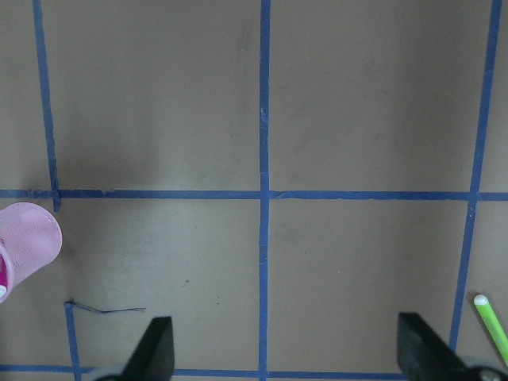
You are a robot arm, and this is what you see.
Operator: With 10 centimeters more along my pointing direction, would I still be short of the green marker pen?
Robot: Yes
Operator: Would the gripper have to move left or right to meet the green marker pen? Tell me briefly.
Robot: The green marker pen lies to the gripper's right.
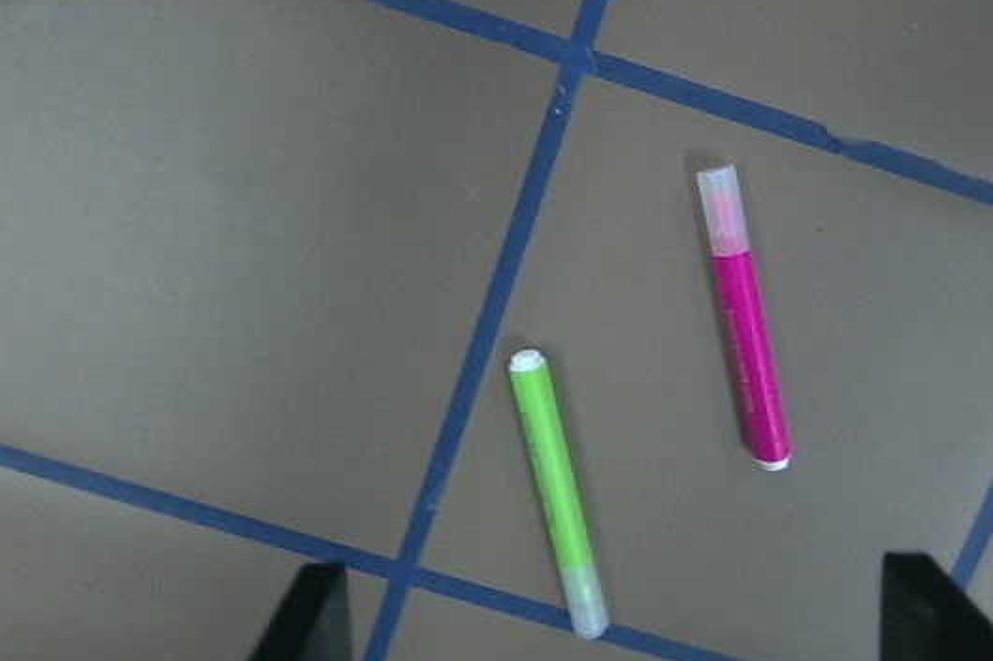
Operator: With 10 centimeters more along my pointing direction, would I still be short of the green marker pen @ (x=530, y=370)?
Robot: Yes
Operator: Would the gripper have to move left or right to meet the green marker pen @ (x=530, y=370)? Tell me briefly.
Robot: The green marker pen @ (x=530, y=370) lies to the gripper's left.
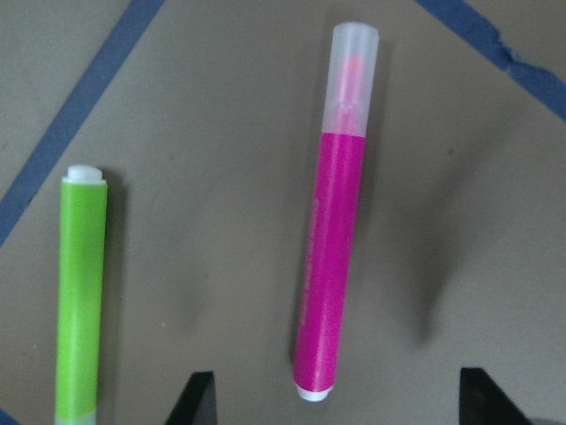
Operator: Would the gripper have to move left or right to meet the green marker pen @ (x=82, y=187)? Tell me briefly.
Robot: The green marker pen @ (x=82, y=187) lies to the gripper's left.
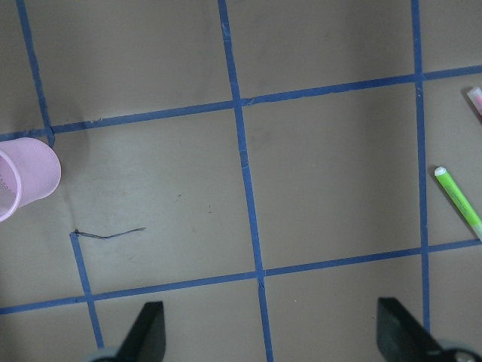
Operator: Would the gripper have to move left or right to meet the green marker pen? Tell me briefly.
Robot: The green marker pen lies to the gripper's right.
